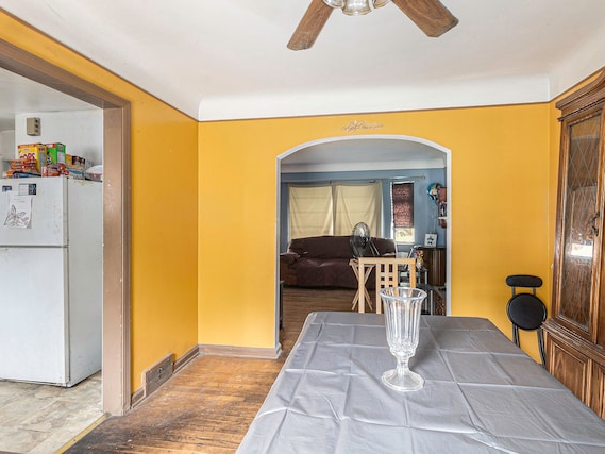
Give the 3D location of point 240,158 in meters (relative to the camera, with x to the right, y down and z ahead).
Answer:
(-0.56, -0.62, 2.99)

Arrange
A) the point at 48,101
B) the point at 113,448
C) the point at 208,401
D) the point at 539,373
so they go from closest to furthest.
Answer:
the point at 539,373
the point at 113,448
the point at 208,401
the point at 48,101

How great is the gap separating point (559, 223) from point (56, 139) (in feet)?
12.8

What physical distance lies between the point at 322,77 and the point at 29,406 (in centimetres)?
307

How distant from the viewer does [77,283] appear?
2.48 m

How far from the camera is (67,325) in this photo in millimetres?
2388

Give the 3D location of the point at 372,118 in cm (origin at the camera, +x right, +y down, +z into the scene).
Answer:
(59, -91, 278)

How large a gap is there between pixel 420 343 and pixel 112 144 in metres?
2.07

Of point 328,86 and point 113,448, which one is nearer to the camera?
point 113,448

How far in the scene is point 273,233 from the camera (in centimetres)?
297

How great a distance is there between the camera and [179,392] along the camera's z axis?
2374mm

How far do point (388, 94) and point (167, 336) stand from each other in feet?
8.67

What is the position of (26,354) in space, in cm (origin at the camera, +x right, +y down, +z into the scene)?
(-204, 94, 242)

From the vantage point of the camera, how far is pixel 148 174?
2.31m

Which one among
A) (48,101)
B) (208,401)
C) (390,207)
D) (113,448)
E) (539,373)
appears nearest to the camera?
(539,373)

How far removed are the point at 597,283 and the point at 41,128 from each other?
4.19 meters

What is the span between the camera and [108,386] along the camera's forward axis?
6.87ft

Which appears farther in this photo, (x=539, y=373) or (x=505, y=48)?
(x=505, y=48)

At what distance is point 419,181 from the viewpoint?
6335 millimetres

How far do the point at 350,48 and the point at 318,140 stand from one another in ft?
2.94

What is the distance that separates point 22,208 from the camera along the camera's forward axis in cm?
238

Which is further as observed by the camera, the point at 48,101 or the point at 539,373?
the point at 48,101

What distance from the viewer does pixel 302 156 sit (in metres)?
5.85
